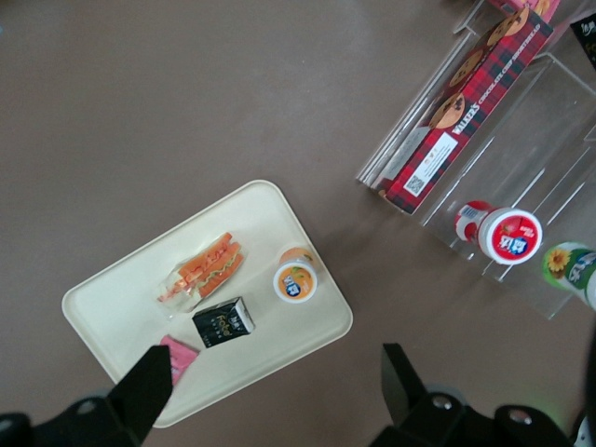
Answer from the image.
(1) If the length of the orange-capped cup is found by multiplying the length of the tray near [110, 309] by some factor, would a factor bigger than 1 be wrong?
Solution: yes
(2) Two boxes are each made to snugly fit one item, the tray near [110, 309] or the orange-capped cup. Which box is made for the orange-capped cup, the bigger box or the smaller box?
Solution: the smaller box
